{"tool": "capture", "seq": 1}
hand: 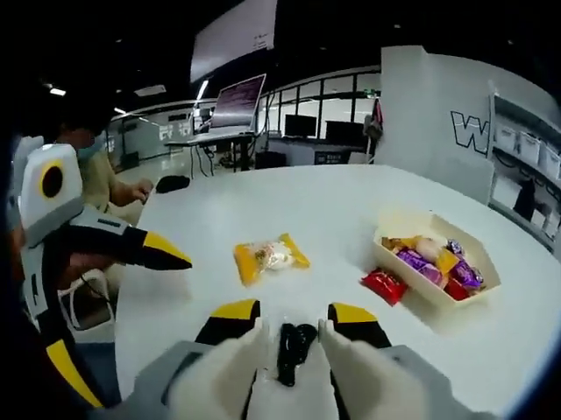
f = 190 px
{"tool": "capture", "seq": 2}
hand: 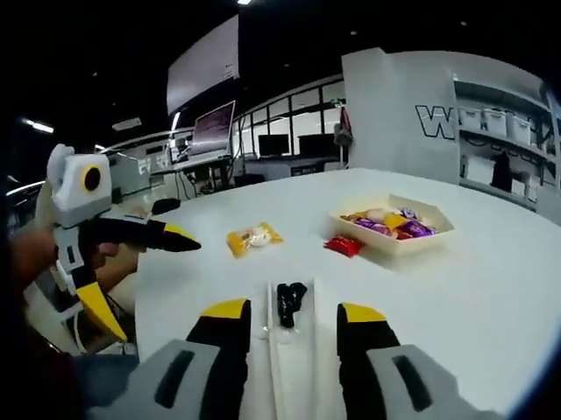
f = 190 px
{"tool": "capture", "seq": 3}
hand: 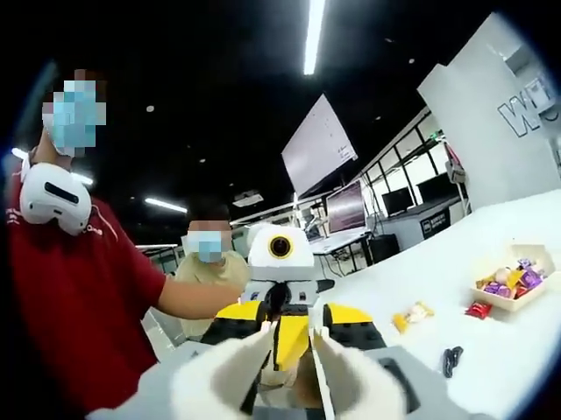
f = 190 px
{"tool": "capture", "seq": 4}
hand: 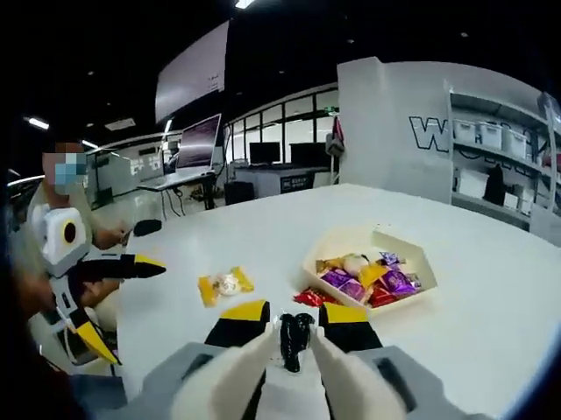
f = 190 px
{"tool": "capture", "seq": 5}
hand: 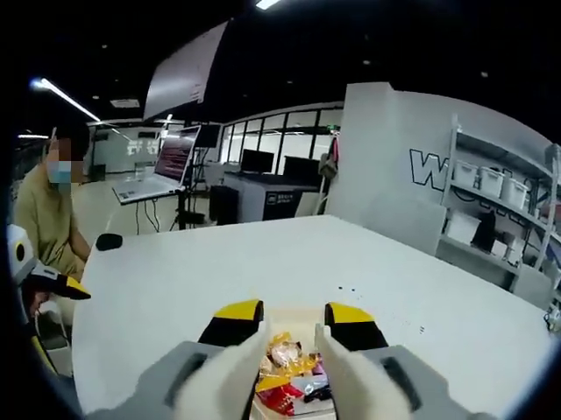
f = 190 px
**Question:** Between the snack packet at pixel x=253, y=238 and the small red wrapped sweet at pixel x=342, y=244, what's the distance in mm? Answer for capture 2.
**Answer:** 119 mm

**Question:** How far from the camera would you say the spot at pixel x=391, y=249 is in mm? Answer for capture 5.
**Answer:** 735 mm

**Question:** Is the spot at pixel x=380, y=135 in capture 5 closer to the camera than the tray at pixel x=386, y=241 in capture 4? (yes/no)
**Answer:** no

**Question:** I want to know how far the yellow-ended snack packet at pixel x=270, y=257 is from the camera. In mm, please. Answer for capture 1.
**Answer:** 184 mm

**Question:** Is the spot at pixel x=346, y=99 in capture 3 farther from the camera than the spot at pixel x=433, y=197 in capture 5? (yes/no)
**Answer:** yes

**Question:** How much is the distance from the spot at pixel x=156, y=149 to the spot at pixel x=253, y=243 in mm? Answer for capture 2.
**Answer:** 6332 mm

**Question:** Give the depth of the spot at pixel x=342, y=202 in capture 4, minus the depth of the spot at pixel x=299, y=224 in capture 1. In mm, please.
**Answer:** 423 mm

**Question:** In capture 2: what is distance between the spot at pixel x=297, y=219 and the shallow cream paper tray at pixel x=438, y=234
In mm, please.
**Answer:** 242 mm

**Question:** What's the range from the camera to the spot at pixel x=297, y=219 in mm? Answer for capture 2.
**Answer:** 346 mm

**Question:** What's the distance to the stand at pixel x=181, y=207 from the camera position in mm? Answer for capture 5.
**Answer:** 763 mm

